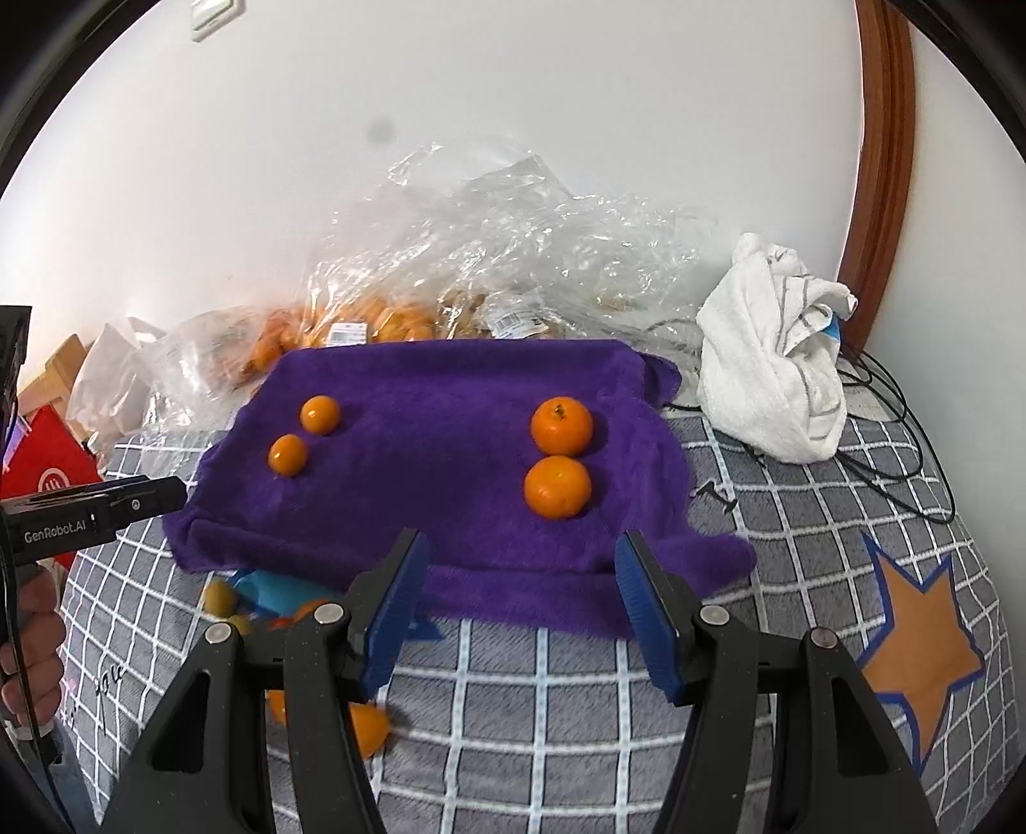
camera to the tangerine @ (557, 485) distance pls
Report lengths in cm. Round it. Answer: Around 23 centimetres.
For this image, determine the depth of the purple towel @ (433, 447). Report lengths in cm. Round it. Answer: 29 centimetres or so.
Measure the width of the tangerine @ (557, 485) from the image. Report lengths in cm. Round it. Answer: It's about 4 centimetres across.
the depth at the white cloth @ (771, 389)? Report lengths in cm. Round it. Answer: About 23 centimetres from the camera.
